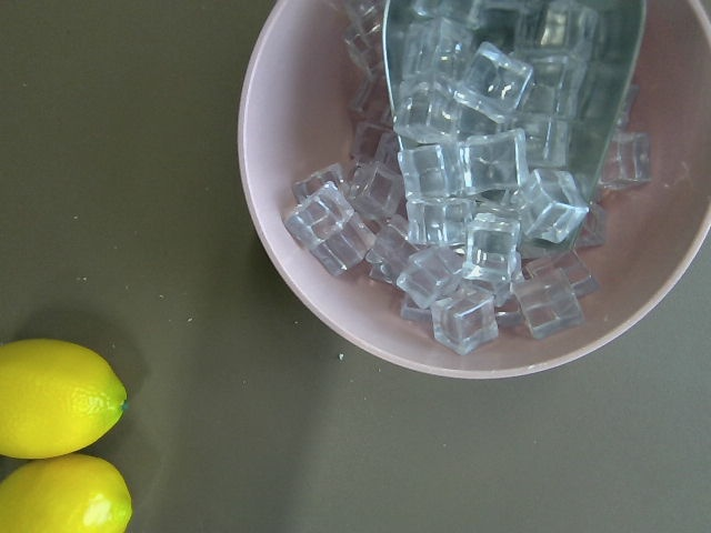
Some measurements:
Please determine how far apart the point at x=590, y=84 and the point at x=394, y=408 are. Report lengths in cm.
21.2
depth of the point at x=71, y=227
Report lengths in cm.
33.2
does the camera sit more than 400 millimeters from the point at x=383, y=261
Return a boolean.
false
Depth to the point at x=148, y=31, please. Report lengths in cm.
31.8
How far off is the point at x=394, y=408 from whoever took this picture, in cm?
32.5
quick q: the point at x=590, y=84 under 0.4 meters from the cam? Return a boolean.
true
